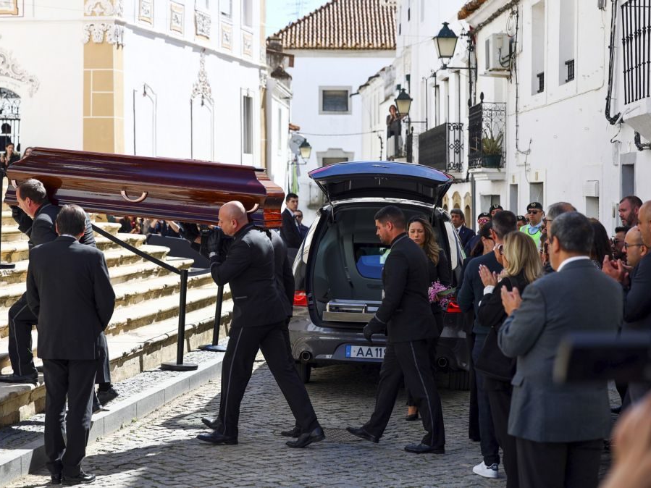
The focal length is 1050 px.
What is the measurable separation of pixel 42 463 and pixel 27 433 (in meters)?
0.45

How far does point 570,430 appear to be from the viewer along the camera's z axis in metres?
4.51

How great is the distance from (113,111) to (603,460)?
16975 mm

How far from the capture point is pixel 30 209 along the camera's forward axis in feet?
24.8

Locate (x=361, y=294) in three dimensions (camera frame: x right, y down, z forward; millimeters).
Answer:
(370, 514, 10712)

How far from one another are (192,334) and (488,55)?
449 inches

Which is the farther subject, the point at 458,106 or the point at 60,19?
the point at 458,106

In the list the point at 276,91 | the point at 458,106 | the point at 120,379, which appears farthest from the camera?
the point at 276,91

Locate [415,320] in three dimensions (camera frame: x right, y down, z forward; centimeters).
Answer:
(63, 54, 738)

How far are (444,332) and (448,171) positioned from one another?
1722 cm

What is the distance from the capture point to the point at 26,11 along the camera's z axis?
22.3 meters

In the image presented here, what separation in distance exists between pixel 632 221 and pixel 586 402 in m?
5.49

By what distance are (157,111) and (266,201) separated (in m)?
16.1

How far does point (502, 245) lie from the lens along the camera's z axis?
21.7ft

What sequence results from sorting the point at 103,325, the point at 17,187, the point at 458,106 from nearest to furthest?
1. the point at 103,325
2. the point at 17,187
3. the point at 458,106

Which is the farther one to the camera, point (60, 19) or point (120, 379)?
point (60, 19)

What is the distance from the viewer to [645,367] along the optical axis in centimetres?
174

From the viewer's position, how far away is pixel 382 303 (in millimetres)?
7361

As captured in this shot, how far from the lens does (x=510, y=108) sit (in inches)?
821

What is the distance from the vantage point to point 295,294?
9.50 meters

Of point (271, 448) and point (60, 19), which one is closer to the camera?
point (271, 448)

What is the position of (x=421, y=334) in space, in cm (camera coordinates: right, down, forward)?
(67, 64, 736)

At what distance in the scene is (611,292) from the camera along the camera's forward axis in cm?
456
